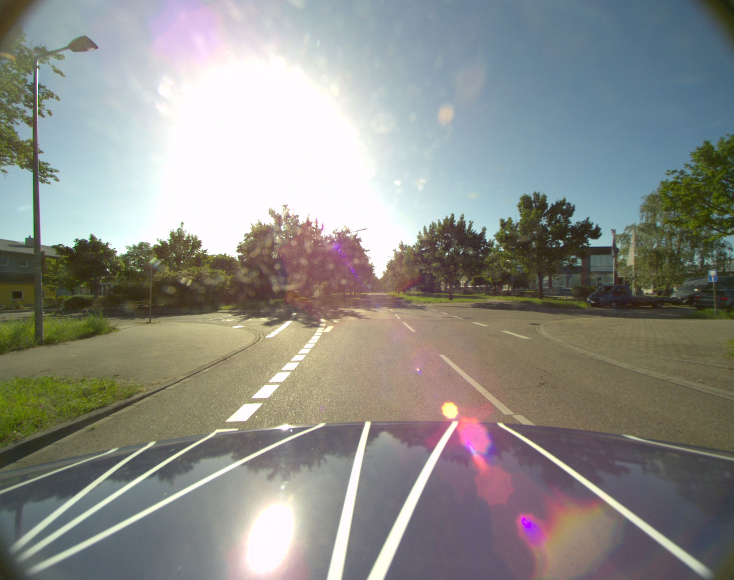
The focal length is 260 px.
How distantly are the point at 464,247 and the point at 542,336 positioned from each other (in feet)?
67.4

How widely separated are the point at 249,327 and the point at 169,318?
8.21 metres

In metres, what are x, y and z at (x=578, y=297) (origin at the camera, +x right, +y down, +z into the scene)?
(22.71, 0.47, 27.87)

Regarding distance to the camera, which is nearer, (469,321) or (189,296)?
(469,321)

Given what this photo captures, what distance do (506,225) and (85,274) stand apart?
40.4m

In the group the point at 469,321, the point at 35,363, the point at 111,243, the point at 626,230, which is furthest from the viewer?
the point at 626,230

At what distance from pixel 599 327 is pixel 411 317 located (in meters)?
9.04

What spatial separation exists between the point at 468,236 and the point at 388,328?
20.4 meters

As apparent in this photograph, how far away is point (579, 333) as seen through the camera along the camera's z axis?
10010 millimetres

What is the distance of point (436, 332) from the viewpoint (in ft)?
34.6

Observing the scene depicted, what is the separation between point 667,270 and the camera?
27937mm

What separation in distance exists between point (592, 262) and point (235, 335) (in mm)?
59800

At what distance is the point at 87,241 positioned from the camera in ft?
71.5

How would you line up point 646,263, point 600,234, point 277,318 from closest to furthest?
point 277,318
point 600,234
point 646,263

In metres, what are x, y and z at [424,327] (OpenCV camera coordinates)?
(2.61, 1.60, 11.90)

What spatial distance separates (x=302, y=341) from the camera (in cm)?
903

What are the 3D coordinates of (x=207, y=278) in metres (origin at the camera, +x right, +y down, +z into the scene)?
(-14.91, -1.37, 23.92)

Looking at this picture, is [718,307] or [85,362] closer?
[85,362]

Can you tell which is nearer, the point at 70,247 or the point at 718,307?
the point at 718,307

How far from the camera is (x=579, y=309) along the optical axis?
22.0 metres

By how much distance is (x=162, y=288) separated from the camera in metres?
21.3

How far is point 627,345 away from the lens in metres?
7.62

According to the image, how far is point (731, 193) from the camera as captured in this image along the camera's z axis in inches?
495
